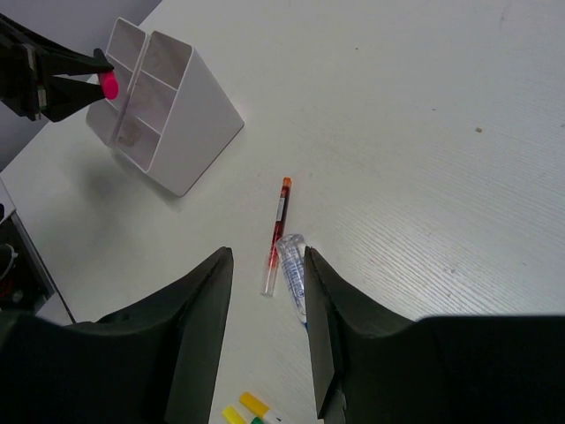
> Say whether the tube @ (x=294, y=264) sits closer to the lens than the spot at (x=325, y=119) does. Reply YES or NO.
YES
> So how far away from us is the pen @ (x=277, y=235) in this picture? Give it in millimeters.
395 millimeters
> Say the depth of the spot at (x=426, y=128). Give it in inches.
15.3 inches
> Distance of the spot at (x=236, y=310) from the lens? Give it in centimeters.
38.2 centimeters
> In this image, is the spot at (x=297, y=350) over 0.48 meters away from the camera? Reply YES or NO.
NO
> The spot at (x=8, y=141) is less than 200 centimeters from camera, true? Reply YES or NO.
YES
